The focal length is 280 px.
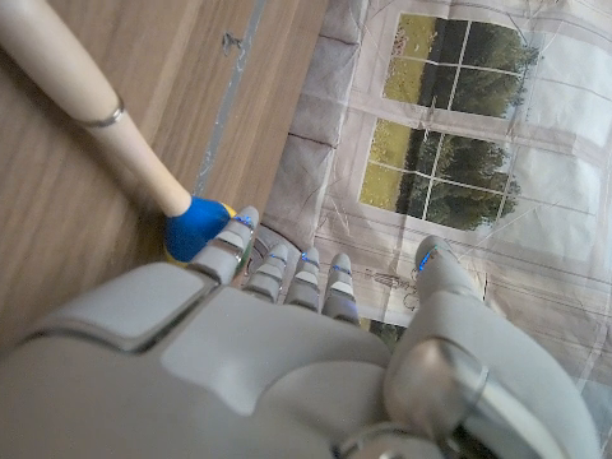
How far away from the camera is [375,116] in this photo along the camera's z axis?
526 mm

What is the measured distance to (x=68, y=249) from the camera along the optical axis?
139 mm

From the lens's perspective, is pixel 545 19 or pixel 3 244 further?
pixel 545 19

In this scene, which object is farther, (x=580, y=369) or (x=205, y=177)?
(x=580, y=369)

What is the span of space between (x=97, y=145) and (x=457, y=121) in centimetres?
53.7

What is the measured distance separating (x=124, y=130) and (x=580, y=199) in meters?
0.633

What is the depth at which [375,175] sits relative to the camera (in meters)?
0.517

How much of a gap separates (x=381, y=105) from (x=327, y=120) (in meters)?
0.107

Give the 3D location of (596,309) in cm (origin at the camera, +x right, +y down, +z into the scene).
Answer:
(50.9, 12.9, 44.1)

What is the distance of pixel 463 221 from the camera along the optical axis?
1.628 feet

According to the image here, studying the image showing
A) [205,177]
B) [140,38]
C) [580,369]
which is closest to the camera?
[140,38]

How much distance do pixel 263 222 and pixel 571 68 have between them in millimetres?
595

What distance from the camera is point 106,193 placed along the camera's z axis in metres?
0.152

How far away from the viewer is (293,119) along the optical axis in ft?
1.756

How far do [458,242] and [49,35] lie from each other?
1.789 ft

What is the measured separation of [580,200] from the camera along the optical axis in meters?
0.443

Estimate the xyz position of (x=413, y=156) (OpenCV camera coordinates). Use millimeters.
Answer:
(203, -126, 514)

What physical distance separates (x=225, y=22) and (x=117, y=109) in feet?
0.448

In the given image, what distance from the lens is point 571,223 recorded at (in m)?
0.444

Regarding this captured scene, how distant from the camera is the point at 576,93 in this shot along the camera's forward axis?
1.476 ft

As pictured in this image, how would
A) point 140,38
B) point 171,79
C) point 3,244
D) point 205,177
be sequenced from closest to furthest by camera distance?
point 3,244 < point 140,38 < point 171,79 < point 205,177

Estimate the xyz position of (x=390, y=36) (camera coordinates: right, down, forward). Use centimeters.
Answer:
(16.2, -33.5, 52.9)
